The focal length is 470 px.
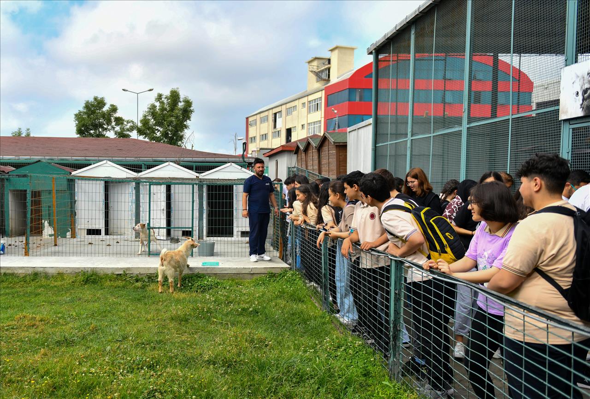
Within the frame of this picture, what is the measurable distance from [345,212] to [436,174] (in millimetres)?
5862

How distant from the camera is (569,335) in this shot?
2.42 metres

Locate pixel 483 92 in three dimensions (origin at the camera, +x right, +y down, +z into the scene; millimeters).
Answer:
(3635, -2069, 9047)

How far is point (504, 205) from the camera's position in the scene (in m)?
3.11

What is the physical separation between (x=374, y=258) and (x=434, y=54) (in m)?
7.97

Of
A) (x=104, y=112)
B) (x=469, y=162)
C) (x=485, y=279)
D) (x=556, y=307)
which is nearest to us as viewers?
(x=556, y=307)

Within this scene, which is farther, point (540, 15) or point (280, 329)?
point (540, 15)

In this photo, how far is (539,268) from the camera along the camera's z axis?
2539 millimetres

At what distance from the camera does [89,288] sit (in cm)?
793

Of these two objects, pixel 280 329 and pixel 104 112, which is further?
pixel 104 112

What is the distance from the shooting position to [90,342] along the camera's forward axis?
5.16 m

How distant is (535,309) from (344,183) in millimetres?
3068

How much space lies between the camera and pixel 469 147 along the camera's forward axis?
9352 millimetres

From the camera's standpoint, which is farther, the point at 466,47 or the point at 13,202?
the point at 13,202

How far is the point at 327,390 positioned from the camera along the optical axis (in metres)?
3.81

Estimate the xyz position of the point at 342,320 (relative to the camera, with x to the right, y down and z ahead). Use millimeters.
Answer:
(555, 1422, 5508)

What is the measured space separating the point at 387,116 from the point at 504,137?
5.65m

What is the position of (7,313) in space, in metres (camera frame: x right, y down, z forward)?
(-3.88, 1.54, 6.32)

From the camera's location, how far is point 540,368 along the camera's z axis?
2.42 m

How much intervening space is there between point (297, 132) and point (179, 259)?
53232 mm

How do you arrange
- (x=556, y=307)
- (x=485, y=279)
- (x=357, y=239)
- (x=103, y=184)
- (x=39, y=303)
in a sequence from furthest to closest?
(x=103, y=184) > (x=39, y=303) > (x=357, y=239) > (x=485, y=279) > (x=556, y=307)

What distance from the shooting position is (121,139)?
26453 mm

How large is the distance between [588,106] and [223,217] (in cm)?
929
